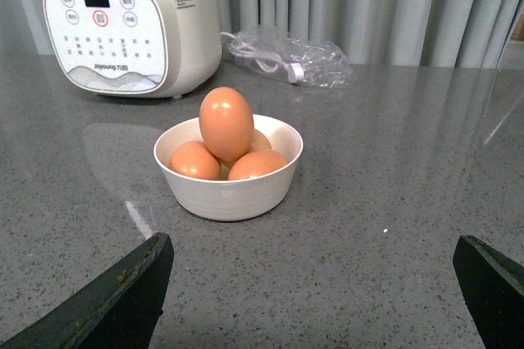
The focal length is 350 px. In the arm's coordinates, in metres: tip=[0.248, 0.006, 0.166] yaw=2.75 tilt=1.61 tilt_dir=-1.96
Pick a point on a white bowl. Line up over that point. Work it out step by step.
White bowl: at (227, 197)
Spot straight below the gripper: below the picture
Offset right in the picture ≈ -0.046 m
Offset up in the picture ≈ 0.126 m
Picture right, in the arm's axes = (cos(yaw), sin(yaw)) = (cos(2.75), sin(2.75)) = (-0.924, 0.382)
Picture up, in the arm's axes = (-sin(yaw), cos(yaw)) = (-0.382, -0.924)
Move = offset right · picture right + offset up · picture up = -0.046 · (-0.924, 0.382) + 0.126 · (-0.382, -0.924) = (-0.006, -0.134) m
New position = tip + move = (0.248, 0.006) + (-0.006, -0.134) = (0.242, -0.128) m
Length of the move = √((-0.006)² + (-0.134)²) = 0.134 m
Lined up to begin with (within 0.02 m)? 0.134 ≥ 0.02, so no
